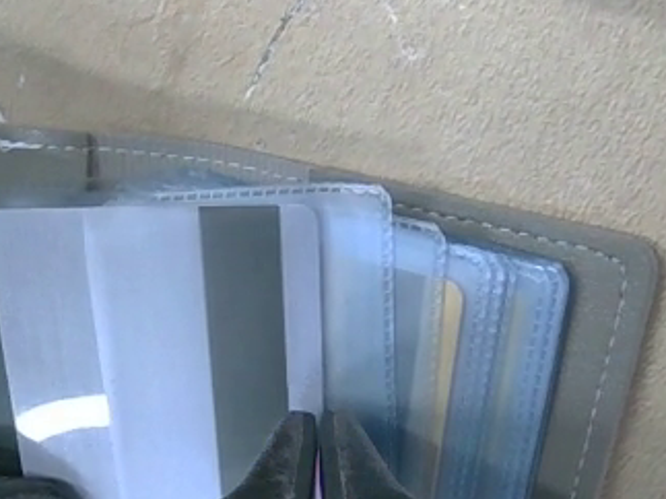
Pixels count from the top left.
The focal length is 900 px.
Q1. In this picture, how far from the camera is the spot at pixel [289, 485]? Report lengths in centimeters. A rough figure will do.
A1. approx. 10 cm

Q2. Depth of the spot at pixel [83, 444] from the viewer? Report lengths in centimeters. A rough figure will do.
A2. approx. 15 cm

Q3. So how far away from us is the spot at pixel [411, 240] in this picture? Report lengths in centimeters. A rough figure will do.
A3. approx. 14 cm

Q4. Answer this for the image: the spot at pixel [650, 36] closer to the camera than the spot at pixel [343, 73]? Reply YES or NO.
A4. YES

